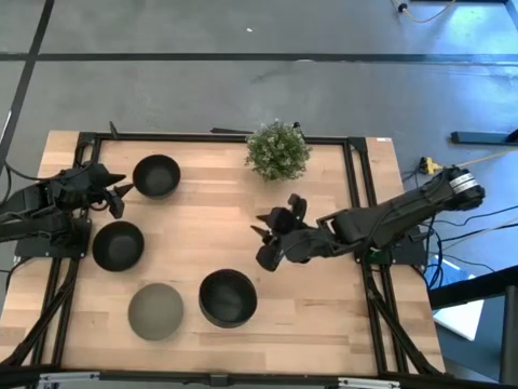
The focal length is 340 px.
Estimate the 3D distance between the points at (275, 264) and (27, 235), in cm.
63.6
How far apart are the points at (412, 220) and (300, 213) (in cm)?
27.0
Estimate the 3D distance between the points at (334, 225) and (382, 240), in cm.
29.1
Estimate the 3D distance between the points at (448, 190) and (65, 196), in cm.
79.2
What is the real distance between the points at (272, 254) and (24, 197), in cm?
57.5
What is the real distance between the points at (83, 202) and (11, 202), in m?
0.155
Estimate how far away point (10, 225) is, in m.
0.880
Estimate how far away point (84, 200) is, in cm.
84.9
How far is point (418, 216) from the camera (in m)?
0.804
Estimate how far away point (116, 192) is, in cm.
88.9
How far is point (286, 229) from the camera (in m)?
0.744
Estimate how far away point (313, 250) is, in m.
0.656
